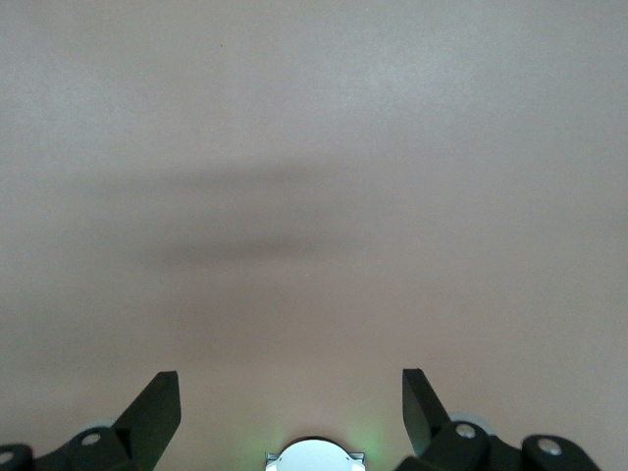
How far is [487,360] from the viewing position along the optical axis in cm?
64.9

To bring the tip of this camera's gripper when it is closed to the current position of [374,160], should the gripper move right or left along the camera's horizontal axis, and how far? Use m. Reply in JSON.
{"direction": "right", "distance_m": 0.096}

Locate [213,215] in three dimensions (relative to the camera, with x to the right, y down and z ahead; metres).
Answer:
(-0.161, -0.034, 0.592)

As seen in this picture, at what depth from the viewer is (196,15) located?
0.511 m

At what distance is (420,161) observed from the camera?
55.8 cm

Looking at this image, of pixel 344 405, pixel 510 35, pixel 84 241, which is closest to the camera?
pixel 510 35

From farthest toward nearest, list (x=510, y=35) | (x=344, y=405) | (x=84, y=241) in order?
(x=344, y=405), (x=84, y=241), (x=510, y=35)

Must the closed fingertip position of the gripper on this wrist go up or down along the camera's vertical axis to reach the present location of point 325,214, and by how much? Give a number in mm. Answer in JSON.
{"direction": "up", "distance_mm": 95}

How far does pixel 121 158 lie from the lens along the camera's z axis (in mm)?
569

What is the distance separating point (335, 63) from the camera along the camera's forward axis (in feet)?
1.727

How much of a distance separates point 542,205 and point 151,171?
0.593 meters

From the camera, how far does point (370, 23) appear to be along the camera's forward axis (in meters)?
0.510

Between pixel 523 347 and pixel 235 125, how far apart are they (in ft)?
1.944

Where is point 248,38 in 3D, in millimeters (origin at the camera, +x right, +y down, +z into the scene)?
(-93, -273, 519)

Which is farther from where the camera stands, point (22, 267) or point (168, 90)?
point (22, 267)

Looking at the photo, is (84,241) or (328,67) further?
(84,241)

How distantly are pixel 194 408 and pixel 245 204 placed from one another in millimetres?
402

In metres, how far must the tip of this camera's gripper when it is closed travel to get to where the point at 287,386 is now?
0.555

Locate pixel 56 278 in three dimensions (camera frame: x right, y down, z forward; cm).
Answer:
(-43.5, 6.9, 62.9)

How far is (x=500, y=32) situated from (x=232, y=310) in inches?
22.47

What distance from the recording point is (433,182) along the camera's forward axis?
56.5 cm

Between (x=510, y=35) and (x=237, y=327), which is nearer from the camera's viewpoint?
(x=510, y=35)

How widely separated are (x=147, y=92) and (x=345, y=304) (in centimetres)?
44.0

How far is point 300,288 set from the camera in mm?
621

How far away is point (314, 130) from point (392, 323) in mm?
335

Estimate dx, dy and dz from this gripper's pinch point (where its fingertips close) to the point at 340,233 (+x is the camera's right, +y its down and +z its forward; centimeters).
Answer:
(4.7, -6.6, 43.0)

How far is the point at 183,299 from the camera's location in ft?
2.078
